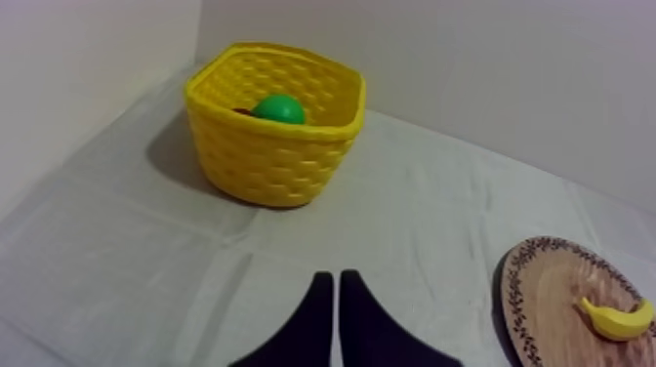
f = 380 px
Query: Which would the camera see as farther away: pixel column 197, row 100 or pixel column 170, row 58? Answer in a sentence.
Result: Of pixel column 197, row 100 and pixel column 170, row 58, the camera is farther from pixel column 170, row 58.
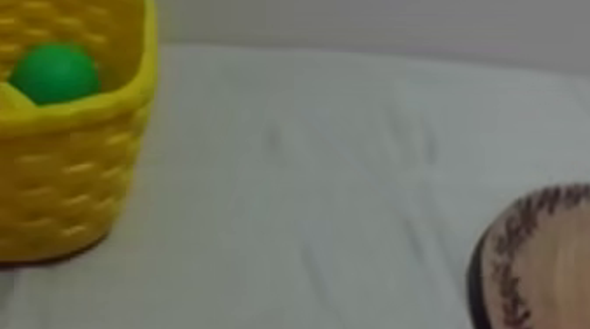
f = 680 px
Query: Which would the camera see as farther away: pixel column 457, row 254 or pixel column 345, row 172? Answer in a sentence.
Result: Of pixel column 457, row 254 and pixel column 345, row 172, the camera is farther from pixel column 345, row 172.
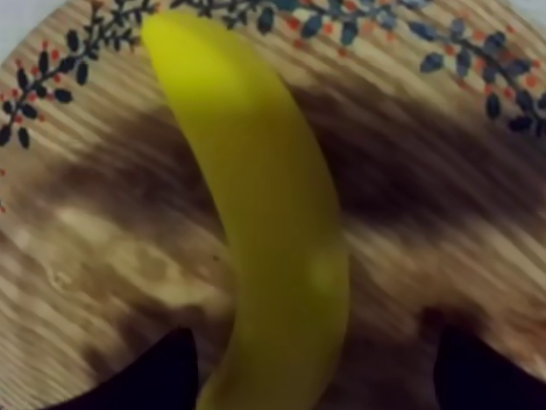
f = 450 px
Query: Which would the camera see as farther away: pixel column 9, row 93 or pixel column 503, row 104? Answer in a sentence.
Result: Of pixel column 9, row 93 and pixel column 503, row 104, the camera is farther from pixel column 9, row 93.
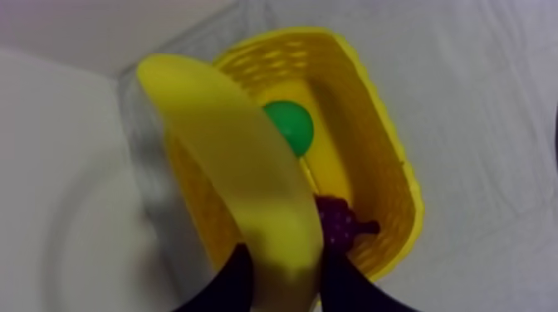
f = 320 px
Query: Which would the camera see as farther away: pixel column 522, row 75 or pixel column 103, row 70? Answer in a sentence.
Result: Of pixel column 522, row 75 and pixel column 103, row 70, the camera is farther from pixel column 103, row 70.
